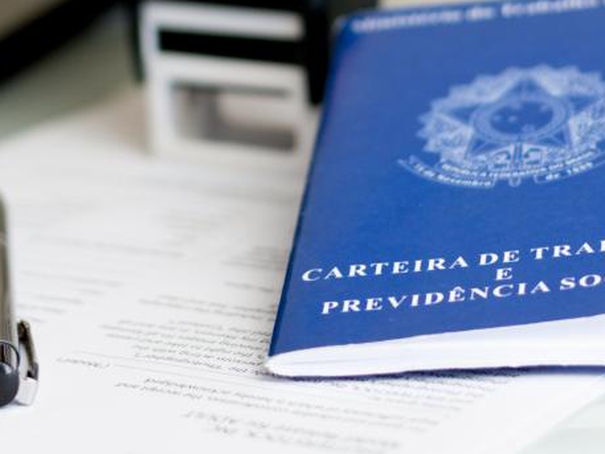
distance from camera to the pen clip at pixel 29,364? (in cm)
46.5 centimeters
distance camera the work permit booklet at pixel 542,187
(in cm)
49.3 centimeters
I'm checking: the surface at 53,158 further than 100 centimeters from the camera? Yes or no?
no
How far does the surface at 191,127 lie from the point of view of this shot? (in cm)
60.4 centimeters
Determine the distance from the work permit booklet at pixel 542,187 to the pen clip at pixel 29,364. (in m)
0.114 meters
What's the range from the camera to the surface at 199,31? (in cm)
58.7 centimeters
